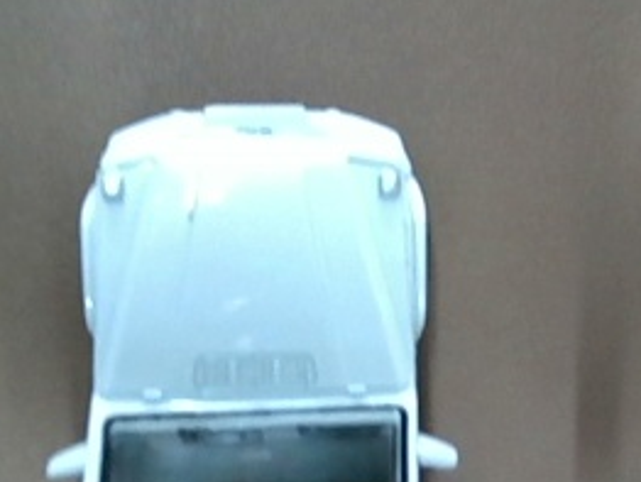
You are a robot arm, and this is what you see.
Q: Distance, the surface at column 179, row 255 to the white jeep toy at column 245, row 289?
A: 11 mm
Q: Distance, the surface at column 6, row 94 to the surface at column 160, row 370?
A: 60 mm
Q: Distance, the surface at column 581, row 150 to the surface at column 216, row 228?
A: 69 mm
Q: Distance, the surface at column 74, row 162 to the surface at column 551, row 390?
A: 94 mm
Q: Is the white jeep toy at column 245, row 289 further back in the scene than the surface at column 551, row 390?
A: nope
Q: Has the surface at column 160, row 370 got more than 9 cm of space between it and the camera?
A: yep
